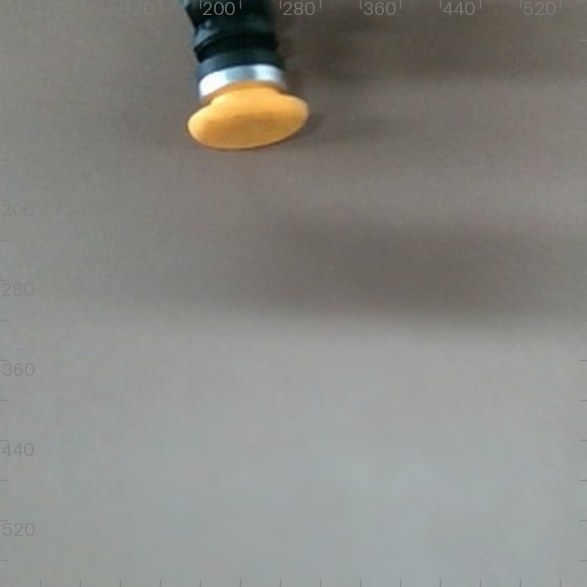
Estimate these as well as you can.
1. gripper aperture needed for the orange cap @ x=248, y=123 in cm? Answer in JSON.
{"value_cm": 3.8}
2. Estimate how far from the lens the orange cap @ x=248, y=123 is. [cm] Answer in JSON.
{"value_cm": 26.9}
